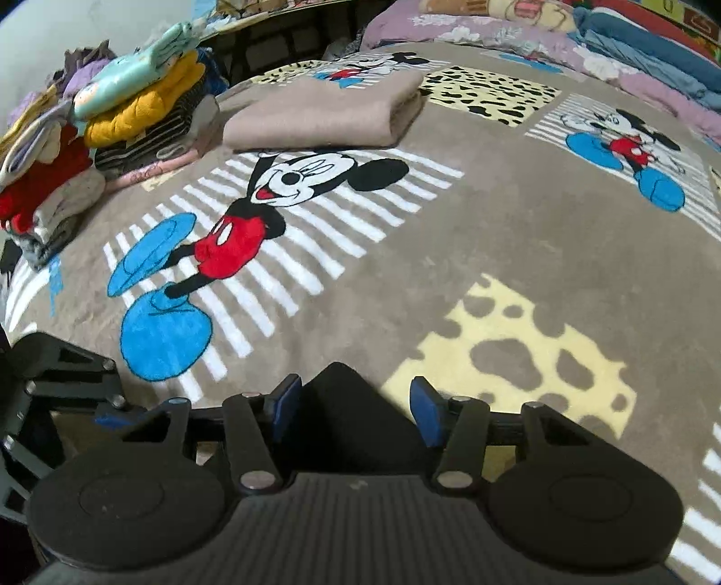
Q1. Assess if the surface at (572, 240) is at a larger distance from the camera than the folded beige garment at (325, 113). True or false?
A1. false

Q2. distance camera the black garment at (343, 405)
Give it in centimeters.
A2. 15.3 cm

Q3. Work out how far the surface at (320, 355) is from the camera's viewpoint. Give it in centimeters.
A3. 20.5 cm

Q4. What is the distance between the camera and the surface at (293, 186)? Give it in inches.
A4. 12.9 in

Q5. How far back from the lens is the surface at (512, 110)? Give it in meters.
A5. 0.397 m

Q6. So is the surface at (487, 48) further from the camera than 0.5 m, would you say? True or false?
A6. true

